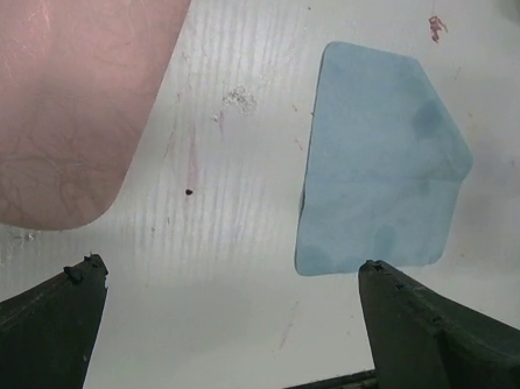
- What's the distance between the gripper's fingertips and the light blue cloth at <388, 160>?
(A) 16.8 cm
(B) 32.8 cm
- A
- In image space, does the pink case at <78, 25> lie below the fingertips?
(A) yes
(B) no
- B
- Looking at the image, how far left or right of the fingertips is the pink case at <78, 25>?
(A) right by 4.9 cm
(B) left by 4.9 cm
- B
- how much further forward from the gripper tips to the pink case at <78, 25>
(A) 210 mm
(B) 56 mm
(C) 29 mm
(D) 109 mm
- B
